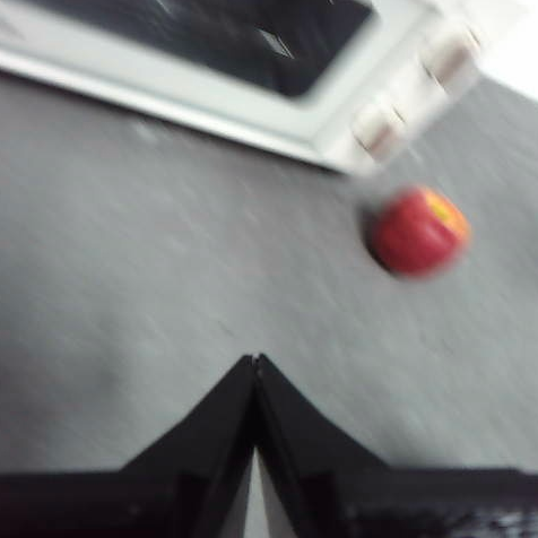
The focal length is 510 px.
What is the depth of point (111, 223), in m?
0.333
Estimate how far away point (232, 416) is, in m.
0.096
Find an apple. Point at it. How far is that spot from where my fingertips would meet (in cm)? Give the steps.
Where the fingertips would meet: pixel (258, 390), depth: about 12.3 cm
Apple: pixel (417, 232), depth: about 41.7 cm
Ahead = object depth - fingertip depth = 41.7 - 12.3 = 29.4 cm
Right of the fingertips: about 13.2 cm
Down from the fingertips: about -5.8 cm
Total distance = sqrt(ahead^2 + right^2 + down^2) = sqrt(29.4^2 + 13.2^2 + (-5.8)^2) = 32.7 cm
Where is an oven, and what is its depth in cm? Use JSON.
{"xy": [224, 63], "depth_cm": 35.2}
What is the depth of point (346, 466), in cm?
7.9
